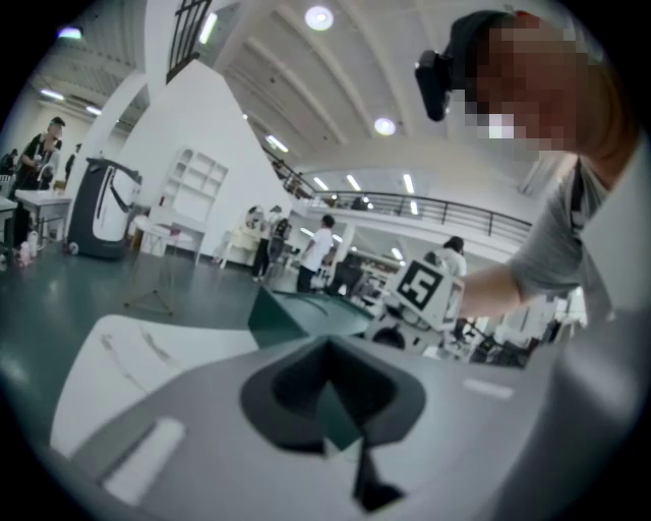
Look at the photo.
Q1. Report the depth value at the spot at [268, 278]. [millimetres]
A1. About 3456 mm from the camera.

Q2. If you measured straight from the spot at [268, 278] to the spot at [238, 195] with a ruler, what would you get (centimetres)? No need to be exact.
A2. 192 cm or so.

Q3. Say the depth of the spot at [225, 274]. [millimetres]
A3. The spot at [225, 274] sits about 2419 mm away.

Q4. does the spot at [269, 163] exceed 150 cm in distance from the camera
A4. Yes.

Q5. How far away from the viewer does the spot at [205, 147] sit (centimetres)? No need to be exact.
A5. 191 cm from the camera.

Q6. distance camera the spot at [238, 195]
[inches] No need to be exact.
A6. I'd estimate 107 in.

